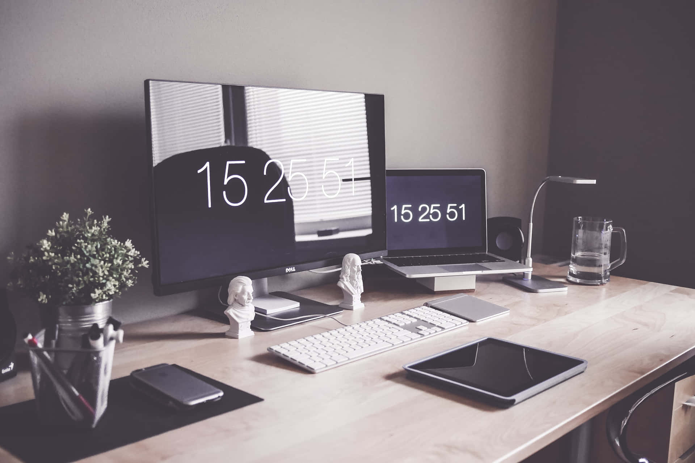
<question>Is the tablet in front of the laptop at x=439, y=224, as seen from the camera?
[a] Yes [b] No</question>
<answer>a</answer>
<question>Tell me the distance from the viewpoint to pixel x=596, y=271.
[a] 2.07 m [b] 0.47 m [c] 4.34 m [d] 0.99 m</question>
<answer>a</answer>
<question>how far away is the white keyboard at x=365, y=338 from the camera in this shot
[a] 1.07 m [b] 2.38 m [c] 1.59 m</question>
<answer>c</answer>
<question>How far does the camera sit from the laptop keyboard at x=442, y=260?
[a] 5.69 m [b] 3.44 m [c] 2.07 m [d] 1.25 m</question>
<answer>c</answer>
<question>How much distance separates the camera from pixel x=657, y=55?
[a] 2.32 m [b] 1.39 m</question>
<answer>a</answer>
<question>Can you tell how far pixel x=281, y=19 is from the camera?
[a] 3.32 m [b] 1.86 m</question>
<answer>b</answer>
